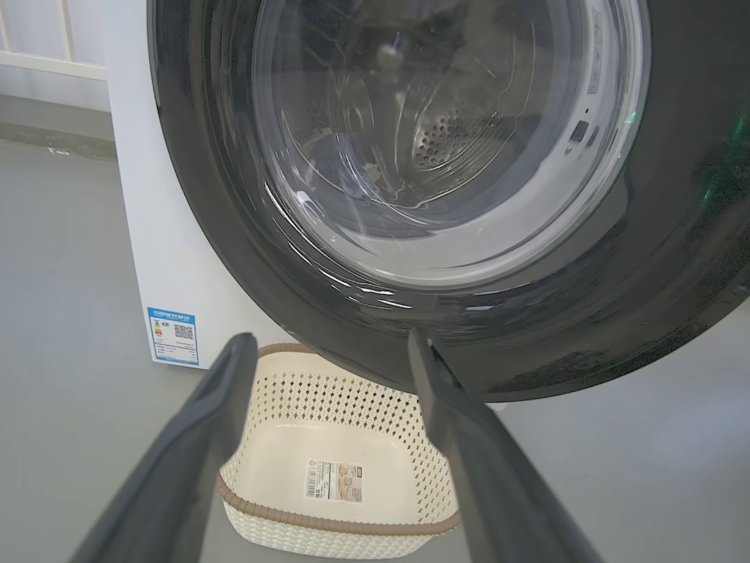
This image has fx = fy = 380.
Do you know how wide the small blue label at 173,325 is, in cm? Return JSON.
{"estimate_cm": 6.6}

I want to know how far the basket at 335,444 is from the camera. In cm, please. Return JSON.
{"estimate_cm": 53.0}

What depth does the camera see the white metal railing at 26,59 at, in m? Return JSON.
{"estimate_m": 0.915}

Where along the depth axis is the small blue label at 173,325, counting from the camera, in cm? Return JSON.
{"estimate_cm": 52.0}

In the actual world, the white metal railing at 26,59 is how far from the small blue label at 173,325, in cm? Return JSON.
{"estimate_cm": 90.7}

